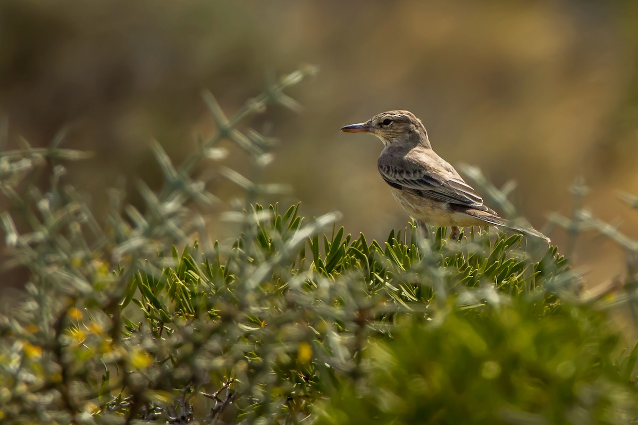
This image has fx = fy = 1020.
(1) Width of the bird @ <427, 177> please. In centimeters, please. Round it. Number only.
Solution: 5
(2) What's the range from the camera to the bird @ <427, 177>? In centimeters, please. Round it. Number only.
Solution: 75
